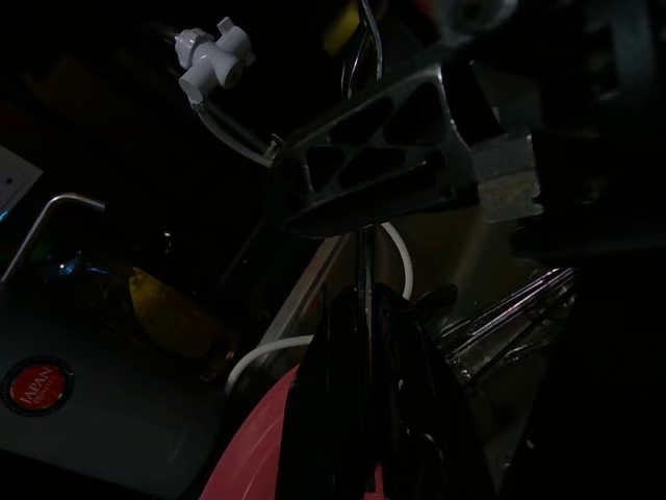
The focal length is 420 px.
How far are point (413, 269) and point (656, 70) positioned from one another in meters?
0.511

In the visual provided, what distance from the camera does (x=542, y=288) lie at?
1.610ft

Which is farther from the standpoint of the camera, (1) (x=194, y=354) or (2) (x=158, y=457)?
(1) (x=194, y=354)

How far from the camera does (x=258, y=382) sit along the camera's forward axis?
1.452ft

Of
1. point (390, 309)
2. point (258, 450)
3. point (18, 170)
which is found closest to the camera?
point (390, 309)

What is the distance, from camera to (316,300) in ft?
1.724

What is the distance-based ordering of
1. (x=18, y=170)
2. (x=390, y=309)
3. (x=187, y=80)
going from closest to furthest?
1. (x=390, y=309)
2. (x=187, y=80)
3. (x=18, y=170)

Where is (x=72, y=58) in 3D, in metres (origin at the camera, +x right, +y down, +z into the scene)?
(-0.335, -0.256, 0.519)

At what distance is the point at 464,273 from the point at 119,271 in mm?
456

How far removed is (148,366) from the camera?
392mm

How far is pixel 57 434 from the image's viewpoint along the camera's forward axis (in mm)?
337

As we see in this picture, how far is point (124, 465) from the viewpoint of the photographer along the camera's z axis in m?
0.362

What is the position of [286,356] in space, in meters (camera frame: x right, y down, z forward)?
(-0.055, 0.113, 0.479)

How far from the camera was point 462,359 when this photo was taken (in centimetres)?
52.1

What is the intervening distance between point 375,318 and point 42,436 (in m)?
0.373

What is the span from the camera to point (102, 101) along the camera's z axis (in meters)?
0.535

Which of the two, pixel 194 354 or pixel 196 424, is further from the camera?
pixel 194 354

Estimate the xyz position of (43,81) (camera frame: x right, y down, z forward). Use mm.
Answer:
(-364, -222, 508)

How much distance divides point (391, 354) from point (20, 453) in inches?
15.90

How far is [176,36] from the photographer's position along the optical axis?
15.29 inches

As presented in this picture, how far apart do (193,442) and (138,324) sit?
19.0 centimetres

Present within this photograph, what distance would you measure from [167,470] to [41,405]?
121 mm

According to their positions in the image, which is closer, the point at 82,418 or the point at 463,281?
the point at 82,418
